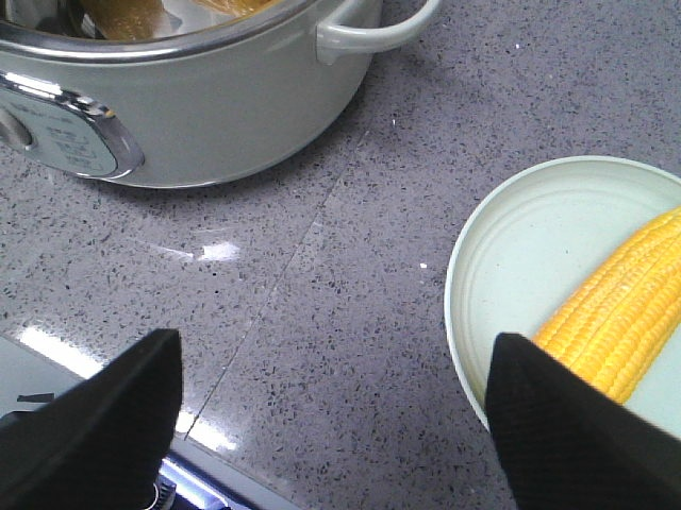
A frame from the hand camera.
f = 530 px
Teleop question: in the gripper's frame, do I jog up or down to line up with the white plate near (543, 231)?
down
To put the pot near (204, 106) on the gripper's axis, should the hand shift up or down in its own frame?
up
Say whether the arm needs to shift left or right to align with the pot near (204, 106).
left
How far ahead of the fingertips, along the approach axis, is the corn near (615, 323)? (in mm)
135
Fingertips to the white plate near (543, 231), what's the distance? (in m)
0.241
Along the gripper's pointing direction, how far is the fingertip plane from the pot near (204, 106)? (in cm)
13.3
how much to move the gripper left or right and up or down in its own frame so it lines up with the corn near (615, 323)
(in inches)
right by 5.6 and down by 2.6
